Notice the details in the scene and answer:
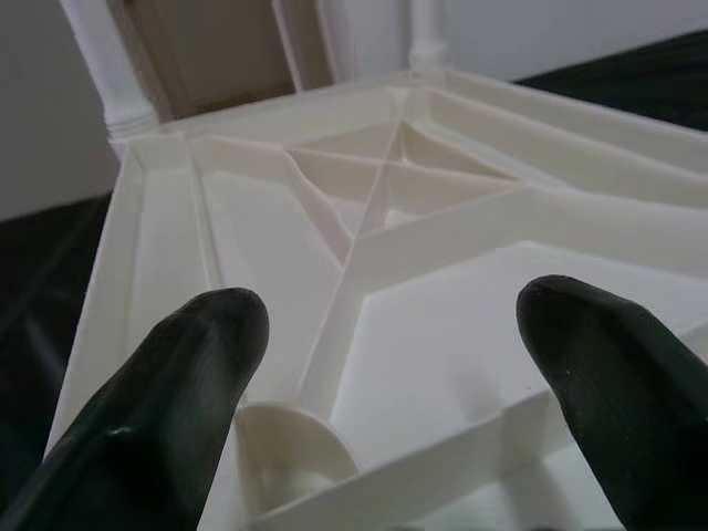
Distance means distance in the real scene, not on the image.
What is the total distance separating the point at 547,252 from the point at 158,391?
0.185 metres

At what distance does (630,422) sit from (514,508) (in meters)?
0.066

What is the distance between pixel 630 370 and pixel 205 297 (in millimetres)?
74

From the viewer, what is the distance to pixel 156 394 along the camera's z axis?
0.062 m

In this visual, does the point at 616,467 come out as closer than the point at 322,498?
Yes

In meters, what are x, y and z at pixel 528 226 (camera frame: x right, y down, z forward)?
(0.079, -0.019, 0.209)

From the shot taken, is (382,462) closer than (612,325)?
No

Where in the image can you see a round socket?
(294,436)

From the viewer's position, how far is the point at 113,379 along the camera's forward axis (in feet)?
0.220

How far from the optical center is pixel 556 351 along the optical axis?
0.295 ft

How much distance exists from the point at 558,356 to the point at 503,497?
56 mm

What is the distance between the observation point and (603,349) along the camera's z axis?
73 mm

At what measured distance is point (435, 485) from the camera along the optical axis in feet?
0.369

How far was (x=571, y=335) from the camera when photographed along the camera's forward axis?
0.274ft

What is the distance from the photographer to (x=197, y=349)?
0.232 ft

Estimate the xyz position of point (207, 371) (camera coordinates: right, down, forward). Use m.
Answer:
(-0.024, 0.017, 0.073)

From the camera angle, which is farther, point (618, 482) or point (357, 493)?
point (357, 493)

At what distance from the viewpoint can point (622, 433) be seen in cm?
7.0
